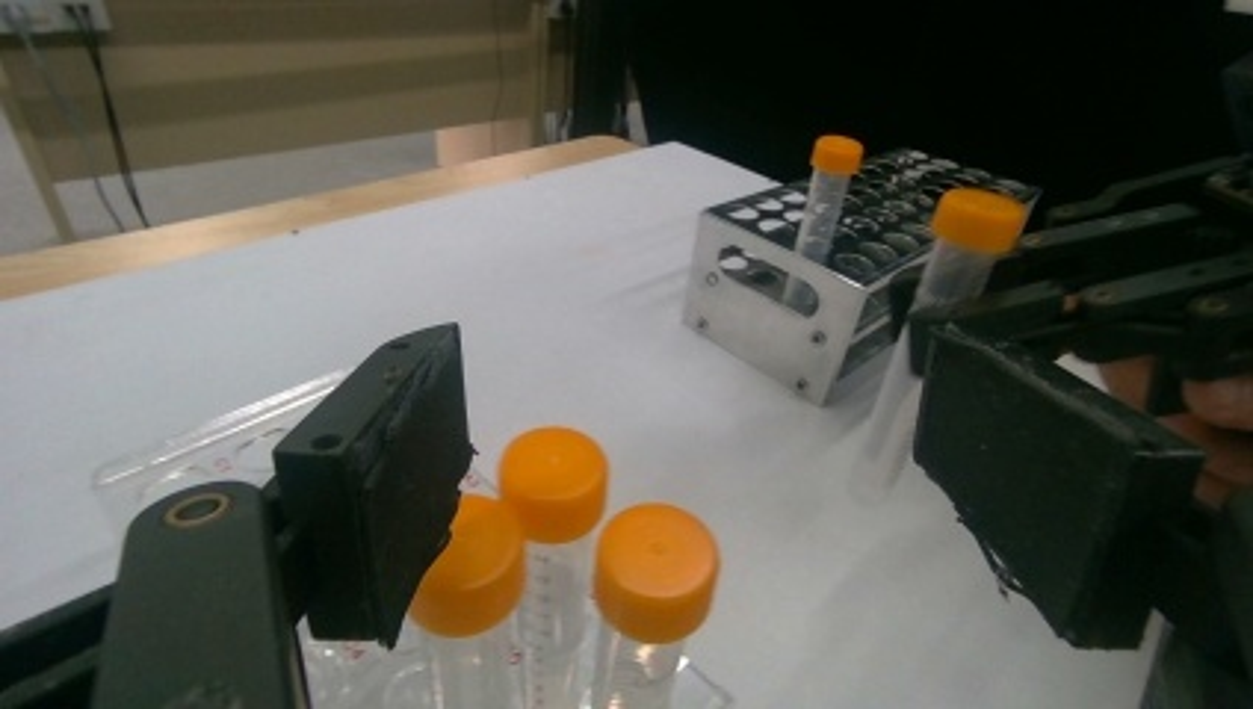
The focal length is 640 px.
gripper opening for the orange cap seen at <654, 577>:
2 centimetres
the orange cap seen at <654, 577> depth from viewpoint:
10 centimetres
